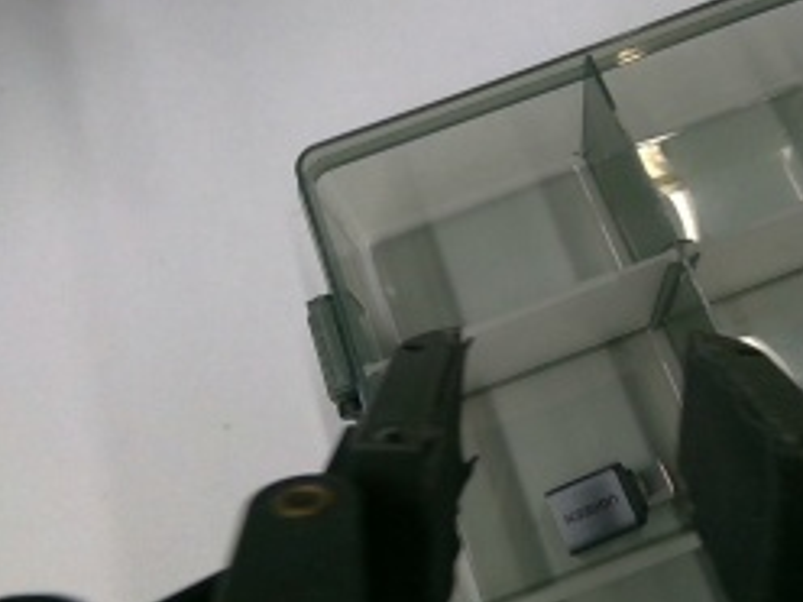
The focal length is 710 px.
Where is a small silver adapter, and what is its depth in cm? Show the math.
Pixel: (597, 512)
Edges: (562, 523), (642, 489)
Apparent size = √((642 - 562)² + (523 - 489)²) = 87 px
True size ≈ 1.9 cm
Depth = focal length · true size / apparent size = 710 · 1.9 / 87 = 15.5 cm
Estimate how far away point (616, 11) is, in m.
0.199
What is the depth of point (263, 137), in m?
0.198
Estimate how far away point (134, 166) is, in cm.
20.0
